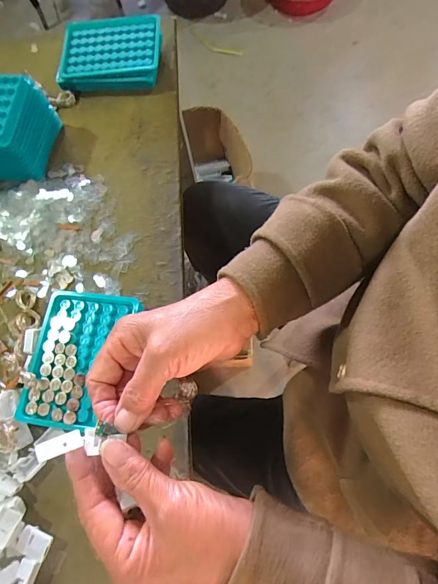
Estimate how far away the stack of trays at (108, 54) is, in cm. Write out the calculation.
Edge pixels: (61, 54), (161, 54)
Physical size ≈ 13.5 cm
Size in pixels = 161 - 61 = 100 px
Focal length ≈ 370 px
Distance = focal length × physical size / size in pixels = 370 × 13.5 / 100 = 50.0 cm
